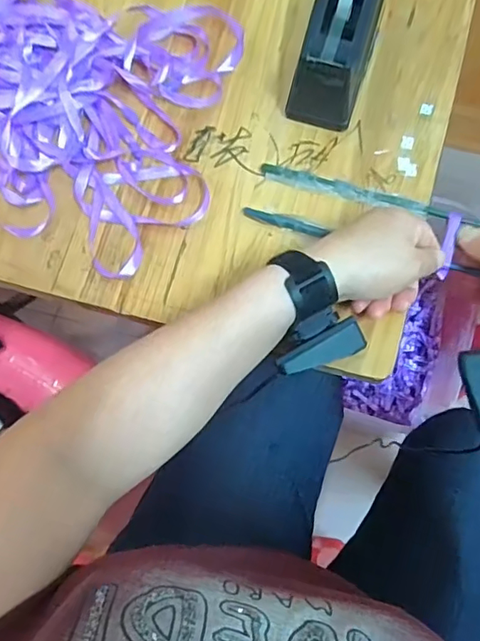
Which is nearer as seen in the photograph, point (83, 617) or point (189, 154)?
point (83, 617)

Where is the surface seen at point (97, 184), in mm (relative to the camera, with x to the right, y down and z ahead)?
(-127, -119, 491)

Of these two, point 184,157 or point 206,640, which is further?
point 184,157

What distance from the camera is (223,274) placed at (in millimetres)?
459

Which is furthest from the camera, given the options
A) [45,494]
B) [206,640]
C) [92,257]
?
[92,257]

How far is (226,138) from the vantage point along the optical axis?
507mm

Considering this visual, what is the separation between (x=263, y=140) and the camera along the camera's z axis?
0.508m

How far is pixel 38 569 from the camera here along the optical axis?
0.875 feet

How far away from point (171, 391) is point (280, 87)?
340mm

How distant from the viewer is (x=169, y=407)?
34.0cm

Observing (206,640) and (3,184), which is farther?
(3,184)

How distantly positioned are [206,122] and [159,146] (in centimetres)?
4.9

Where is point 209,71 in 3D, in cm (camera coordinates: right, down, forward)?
(-2.8, -23.2, 52.9)

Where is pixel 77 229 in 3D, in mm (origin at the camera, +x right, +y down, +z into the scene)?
(-142, -77, 477)

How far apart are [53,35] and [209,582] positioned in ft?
1.677

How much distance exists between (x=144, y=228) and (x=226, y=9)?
0.837 ft

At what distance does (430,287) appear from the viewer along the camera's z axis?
109.3 cm

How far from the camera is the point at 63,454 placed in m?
0.299

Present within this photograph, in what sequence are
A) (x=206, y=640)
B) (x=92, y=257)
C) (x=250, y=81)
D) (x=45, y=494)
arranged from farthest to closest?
(x=250, y=81) → (x=92, y=257) → (x=45, y=494) → (x=206, y=640)

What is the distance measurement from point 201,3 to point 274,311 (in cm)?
37.8

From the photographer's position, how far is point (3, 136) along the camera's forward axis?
49.4cm

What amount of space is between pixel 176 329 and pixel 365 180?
0.802ft

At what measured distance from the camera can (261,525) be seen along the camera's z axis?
1.746ft
